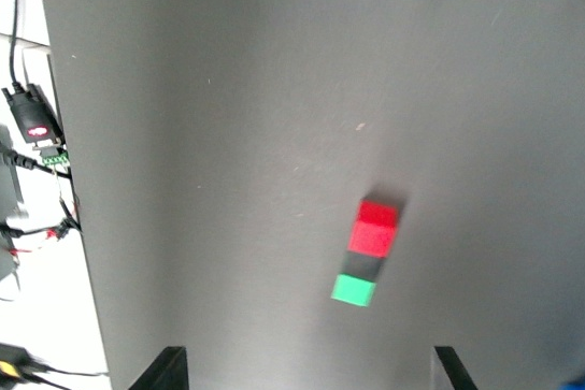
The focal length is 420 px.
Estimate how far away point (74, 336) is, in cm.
64.0
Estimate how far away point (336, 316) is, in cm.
50.0
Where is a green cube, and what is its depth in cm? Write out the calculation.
Pixel: (351, 289)
Opposite edges: (334, 285), (371, 295)
Size in the image = √((371 - 334)² + (295 - 285)²) = 38 px
True size ≈ 4.0 cm
Distance = focal length × true size / size in the image = 420 × 4.0 / 38 = 44.2 cm
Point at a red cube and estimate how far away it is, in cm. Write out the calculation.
Pixel: (374, 229)
Opposite edges: (367, 255), (381, 204)
Size in the image = √((381 - 367)² + (255 - 204)²) = 53 px
True size ≈ 5.1 cm
Distance = focal length × true size / size in the image = 420 × 5.1 / 53 = 40.4 cm
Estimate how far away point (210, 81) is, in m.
0.37
